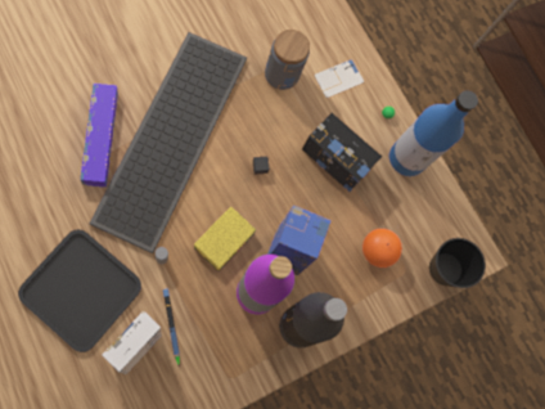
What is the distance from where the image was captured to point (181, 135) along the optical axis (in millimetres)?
1388

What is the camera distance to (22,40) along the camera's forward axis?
1.409 m

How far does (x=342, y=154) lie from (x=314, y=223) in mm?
202

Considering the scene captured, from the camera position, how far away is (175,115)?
1396mm

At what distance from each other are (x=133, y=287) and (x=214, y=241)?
0.168m

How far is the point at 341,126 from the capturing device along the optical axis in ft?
4.490

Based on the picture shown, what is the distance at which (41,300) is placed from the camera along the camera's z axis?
129.3 centimetres

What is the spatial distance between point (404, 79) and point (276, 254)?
120.2 centimetres

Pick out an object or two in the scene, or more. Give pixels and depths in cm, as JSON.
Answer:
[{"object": "box", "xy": [133, 344], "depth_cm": 112.0}, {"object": "bottle", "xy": [431, 135], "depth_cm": 126.0}, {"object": "jar", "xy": [287, 59], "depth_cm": 133.0}]

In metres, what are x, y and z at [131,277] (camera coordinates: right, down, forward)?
(-0.255, 0.132, 1.325)

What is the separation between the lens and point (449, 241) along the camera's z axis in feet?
4.420

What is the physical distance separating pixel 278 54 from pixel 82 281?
1.777 ft

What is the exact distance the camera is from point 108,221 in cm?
132.9

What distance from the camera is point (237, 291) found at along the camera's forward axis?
133.1 centimetres

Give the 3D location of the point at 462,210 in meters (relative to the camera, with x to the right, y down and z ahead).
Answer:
(0.360, 0.010, 1.445)
